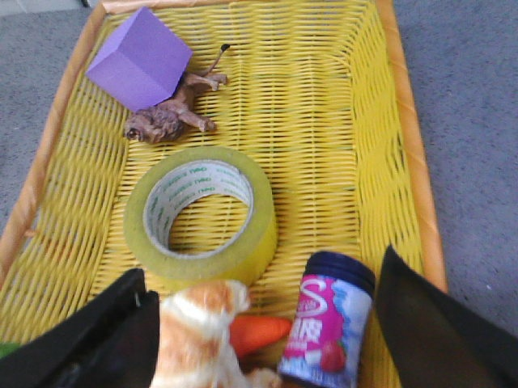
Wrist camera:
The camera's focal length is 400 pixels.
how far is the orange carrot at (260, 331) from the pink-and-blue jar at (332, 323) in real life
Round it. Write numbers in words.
five centimetres
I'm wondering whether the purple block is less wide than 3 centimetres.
no
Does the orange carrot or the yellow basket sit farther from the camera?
the yellow basket
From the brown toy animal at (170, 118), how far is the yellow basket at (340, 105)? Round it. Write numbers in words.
sixteen centimetres
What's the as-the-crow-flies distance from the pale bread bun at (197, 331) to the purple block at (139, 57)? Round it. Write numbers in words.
twenty-three centimetres
